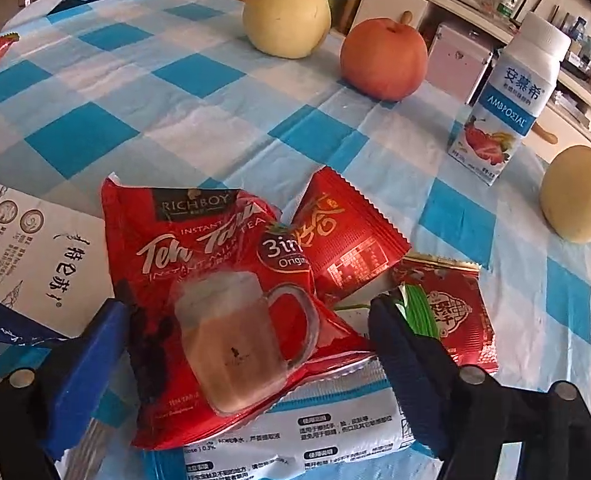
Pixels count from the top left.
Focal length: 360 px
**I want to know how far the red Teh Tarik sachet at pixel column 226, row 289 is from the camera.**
Roughly 10.4 cm.

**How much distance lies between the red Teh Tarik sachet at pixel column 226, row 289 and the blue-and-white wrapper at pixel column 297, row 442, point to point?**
Roughly 5.2 cm.

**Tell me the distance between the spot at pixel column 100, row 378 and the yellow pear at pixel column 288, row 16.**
My estimate is 28.9 cm.

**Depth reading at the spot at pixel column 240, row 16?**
Maybe 35.2 cm.

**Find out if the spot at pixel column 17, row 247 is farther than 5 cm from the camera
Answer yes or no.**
yes

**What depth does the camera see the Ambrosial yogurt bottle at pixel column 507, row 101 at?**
21.6 cm.

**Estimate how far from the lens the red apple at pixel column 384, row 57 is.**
25.8 cm.

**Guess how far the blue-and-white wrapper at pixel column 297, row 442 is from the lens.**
9.9 cm, roughly.

